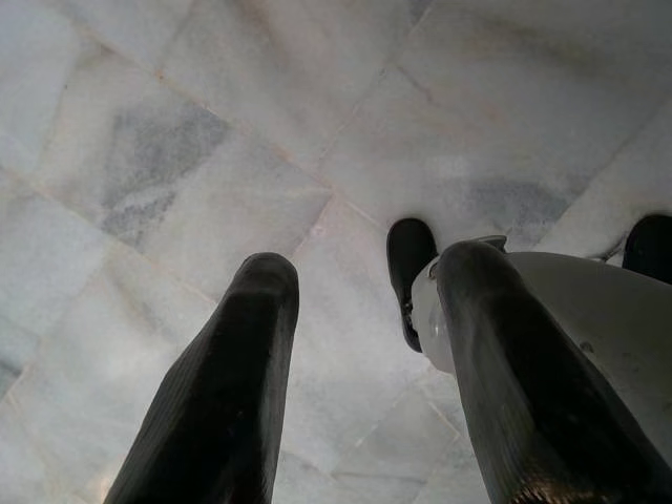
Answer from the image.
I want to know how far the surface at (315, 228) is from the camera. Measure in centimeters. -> around 64.6 cm
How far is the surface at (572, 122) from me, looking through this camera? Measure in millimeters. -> around 593 mm
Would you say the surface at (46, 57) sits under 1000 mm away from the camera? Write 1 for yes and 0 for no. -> 1
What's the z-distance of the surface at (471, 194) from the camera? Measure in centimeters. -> around 61.8 cm
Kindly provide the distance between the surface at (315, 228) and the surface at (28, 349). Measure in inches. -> around 21.5 in
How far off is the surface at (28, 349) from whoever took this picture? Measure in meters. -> around 0.731 m
